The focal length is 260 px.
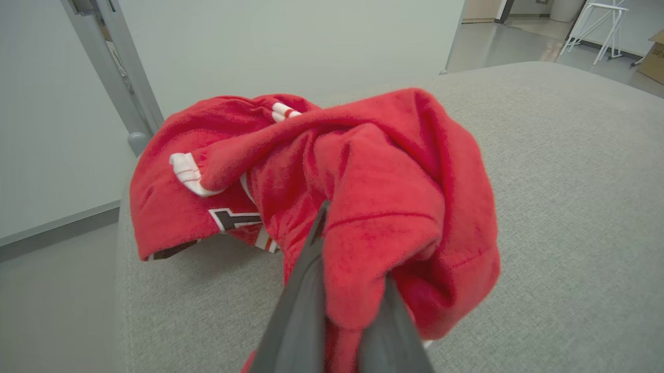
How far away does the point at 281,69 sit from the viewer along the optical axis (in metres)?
0.669

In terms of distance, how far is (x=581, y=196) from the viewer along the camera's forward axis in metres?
0.273

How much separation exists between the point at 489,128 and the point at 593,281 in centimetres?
23.1

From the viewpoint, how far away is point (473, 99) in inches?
17.58

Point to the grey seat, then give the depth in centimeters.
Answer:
(561, 182), 28.9 centimeters

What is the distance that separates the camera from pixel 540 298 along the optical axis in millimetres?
190

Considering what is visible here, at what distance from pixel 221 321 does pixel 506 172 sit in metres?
0.330

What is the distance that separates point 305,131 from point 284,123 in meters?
0.013

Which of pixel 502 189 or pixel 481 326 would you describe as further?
pixel 502 189

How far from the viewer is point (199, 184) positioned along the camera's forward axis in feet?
0.501

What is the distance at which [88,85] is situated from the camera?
0.481 m

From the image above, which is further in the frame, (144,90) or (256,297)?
(144,90)

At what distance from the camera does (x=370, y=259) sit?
0.065 m

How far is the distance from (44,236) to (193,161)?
820 mm

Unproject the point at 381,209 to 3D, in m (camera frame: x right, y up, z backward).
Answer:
(0.014, -0.007, -0.072)

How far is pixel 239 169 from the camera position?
0.469 ft

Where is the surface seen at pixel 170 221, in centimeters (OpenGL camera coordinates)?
(-9.8, -2.3, -15.4)

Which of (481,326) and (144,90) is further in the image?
(144,90)
